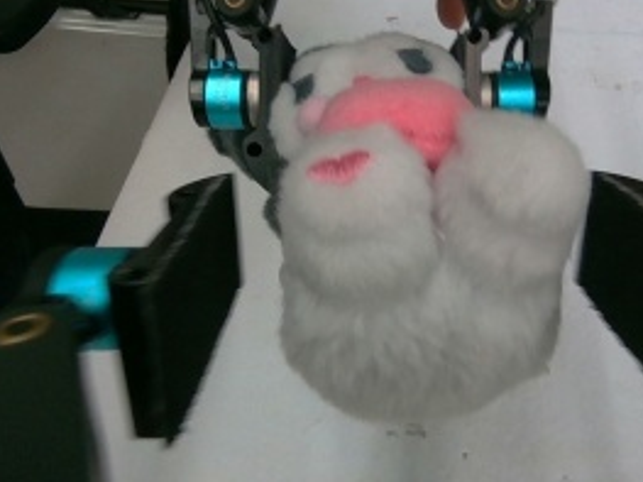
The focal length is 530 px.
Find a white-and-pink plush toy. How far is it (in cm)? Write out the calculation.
Location: (431, 194)
Opposite edges: (282, 234), (580, 220)
Size in pixels = √((580 - 282)² + (234 - 220)²) = 298 px
True size ≈ 4.2 cm
Depth = focal length × true size / size in pixels = 530 × 4.2 / 298 = 7.5 cm
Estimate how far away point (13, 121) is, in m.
1.431
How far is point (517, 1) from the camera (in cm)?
12.6
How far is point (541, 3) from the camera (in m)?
0.133
